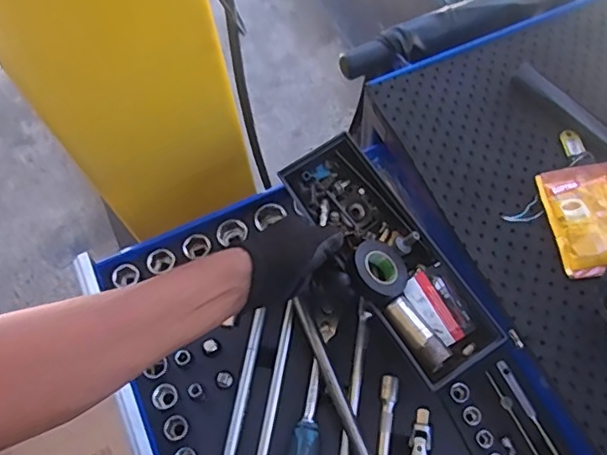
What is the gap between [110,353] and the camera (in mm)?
424

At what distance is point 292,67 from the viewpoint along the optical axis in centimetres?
176.7

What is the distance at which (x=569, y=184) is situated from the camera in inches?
22.66

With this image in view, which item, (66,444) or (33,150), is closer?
(66,444)

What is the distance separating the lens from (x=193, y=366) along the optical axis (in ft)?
1.964

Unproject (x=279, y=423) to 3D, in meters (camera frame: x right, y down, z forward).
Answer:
(-0.024, 0.203, 0.572)

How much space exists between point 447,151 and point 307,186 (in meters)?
0.163

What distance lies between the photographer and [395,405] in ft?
1.895

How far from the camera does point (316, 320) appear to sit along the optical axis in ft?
2.048

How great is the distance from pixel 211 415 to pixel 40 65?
14.79 inches

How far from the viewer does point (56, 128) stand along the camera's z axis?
582 millimetres

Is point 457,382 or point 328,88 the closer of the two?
point 457,382

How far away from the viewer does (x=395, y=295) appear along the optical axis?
1.825ft

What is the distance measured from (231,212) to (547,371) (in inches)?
15.14

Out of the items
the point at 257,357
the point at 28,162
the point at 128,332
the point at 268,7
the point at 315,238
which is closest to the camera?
the point at 128,332

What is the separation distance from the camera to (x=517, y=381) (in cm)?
57.8

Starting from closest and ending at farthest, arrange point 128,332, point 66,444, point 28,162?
point 128,332 → point 66,444 → point 28,162

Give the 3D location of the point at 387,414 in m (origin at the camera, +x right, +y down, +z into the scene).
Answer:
(0.088, 0.196, 0.573)

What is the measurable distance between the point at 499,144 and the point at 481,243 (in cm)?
12.6

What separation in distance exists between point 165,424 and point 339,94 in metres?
1.418

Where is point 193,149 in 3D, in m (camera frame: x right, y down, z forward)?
(-0.133, -0.095, 0.678)

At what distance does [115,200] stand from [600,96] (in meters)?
0.603

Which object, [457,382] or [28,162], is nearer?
[457,382]
